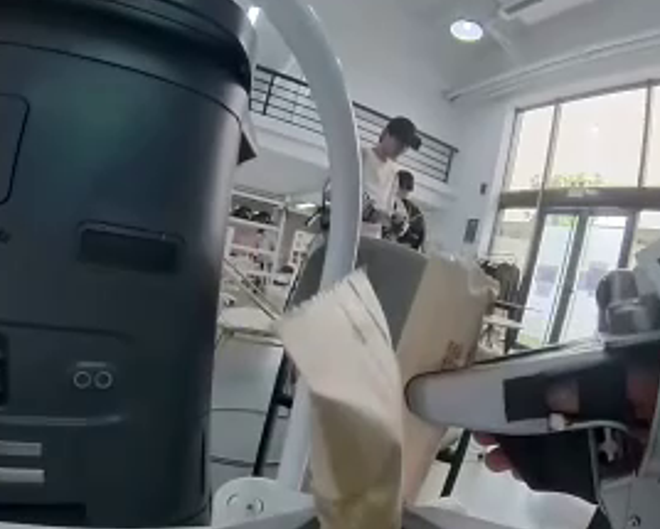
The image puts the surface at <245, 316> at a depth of 135 centimeters.
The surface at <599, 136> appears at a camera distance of 465 centimeters.
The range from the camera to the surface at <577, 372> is 14 centimeters.
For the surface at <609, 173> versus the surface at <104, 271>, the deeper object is the surface at <609, 173>.
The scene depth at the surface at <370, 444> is 7 centimeters.
